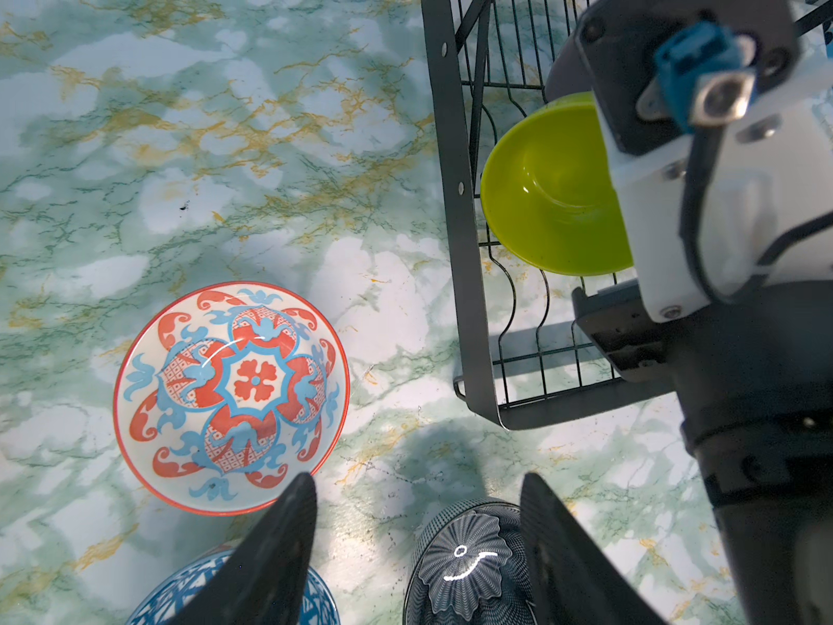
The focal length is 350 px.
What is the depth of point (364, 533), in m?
0.267
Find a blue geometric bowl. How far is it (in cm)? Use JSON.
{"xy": [174, 593], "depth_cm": 18.6}
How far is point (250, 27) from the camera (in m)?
0.269
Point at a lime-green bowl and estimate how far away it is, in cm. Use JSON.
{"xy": [549, 198], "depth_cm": 24.3}
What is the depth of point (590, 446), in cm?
33.0
